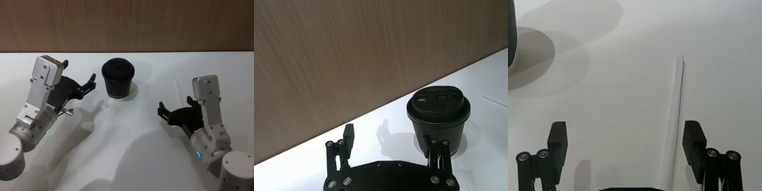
Query: What distance is the surface at (595, 107) from the camera at in mm? No need to be exact. Answer in a sentence.
Result: In camera coordinates, the surface at (595, 107) has a depth of 250 mm.
Query: Give me the depth of the straw seen at (674, 114). I need it in mm. No need to be exact. Answer in a sentence.
Result: Looking through the camera, the straw seen at (674, 114) is about 254 mm away.
Query: what depth is the surface at (602, 39) at
I need it in mm. No need to be exact. Answer in a sentence.
Result: The camera depth at the surface at (602, 39) is 313 mm.
Query: The surface at (710, 6): how much farther than the surface at (570, 103) in mm? No need to be exact. Answer in a sentence.
Result: Subtracting the depth of the surface at (570, 103) from that of the surface at (710, 6) gives 130 mm.
